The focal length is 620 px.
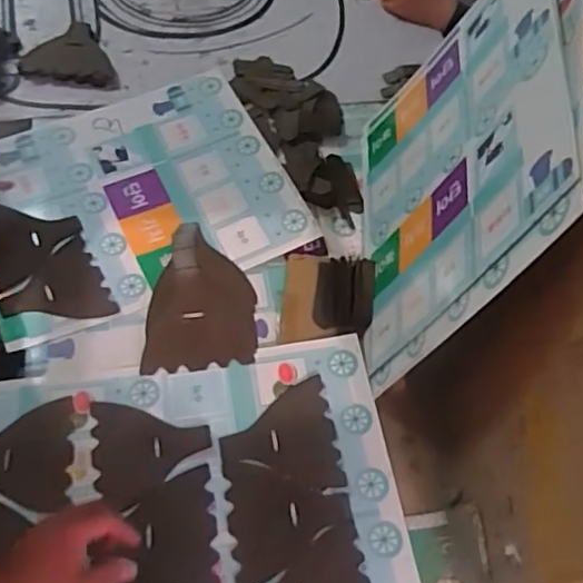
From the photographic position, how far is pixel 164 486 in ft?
2.294

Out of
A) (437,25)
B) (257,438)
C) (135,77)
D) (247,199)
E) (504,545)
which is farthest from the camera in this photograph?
(437,25)

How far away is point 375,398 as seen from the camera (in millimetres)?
766

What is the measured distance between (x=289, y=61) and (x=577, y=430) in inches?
33.97

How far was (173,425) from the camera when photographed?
2.435 feet

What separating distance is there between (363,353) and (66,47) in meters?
0.744

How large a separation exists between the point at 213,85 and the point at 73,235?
0.358m

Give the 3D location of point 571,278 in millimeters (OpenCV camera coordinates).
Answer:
(267, -11, 600)

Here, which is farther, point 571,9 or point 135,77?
point 135,77

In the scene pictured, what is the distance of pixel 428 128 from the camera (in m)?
0.888

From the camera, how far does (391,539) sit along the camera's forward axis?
681 mm

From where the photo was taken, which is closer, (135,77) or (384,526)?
(384,526)

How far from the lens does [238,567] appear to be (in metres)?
0.654

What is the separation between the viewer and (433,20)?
1260mm

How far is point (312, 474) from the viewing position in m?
0.716

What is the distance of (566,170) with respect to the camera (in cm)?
54.4

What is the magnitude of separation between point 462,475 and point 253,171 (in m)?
0.540

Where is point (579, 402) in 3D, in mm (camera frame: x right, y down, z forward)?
(242, 94, 521)

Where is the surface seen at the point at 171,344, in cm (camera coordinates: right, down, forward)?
(-15.4, 6.9, 79.9)

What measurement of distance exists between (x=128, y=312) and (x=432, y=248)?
0.404m

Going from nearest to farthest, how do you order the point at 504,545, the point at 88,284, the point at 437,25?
1. the point at 504,545
2. the point at 88,284
3. the point at 437,25

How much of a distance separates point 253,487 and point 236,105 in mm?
625

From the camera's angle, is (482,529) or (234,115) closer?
(482,529)
